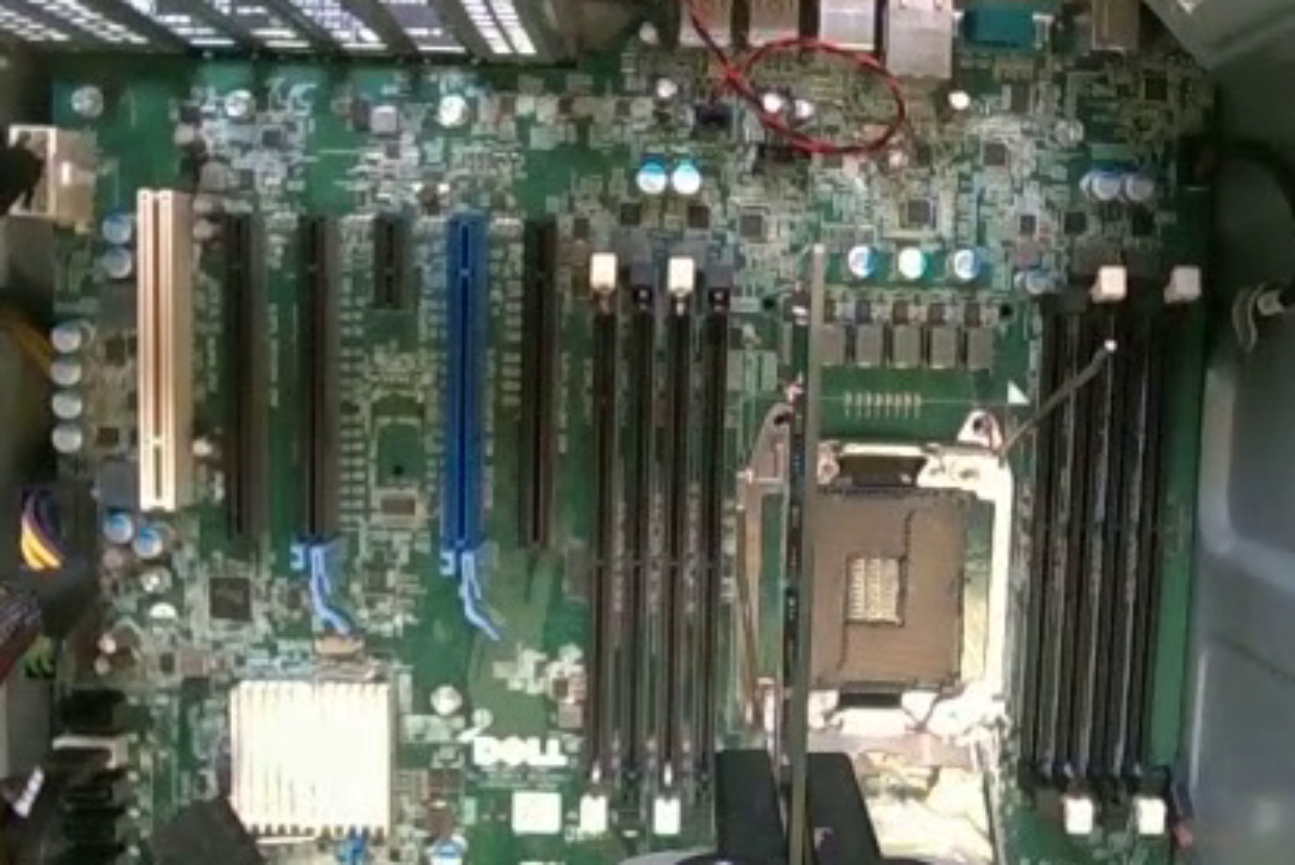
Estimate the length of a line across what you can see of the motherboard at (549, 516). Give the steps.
True size ≈ 30.9 cm
Endpoints: (99, 542), (1193, 479)
Apparent size = √((1193 - 99)² + (542 - 479)²) = 1096 px
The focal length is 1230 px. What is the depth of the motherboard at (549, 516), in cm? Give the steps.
Distance from the camera = focal length · true size / apparent size = 1230 · 30.9 / 1096 = 34.7 cm
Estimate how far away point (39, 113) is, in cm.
33.9
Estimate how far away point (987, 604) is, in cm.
35.0
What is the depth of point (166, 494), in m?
0.331
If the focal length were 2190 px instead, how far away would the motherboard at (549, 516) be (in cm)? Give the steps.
Distance from the camera = focal length · true size / apparent size = 2190 · 30.9 / 1096 = 61.7 cm
